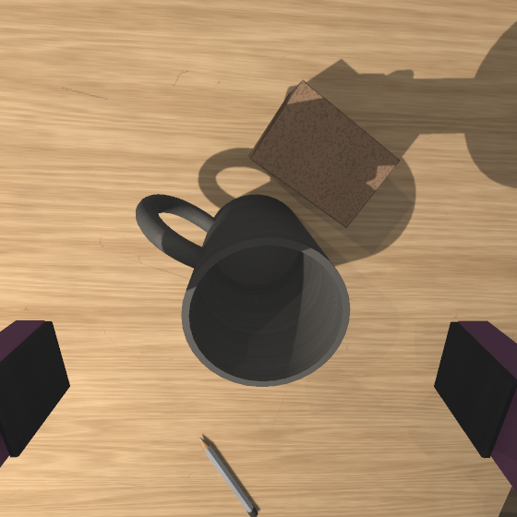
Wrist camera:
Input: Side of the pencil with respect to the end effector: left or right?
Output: I'd say left.
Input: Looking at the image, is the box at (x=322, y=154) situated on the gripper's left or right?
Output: For the box, it's right.
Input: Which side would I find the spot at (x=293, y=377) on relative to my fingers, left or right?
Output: The answer is right.
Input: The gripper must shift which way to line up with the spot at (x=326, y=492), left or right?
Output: Right, I think.
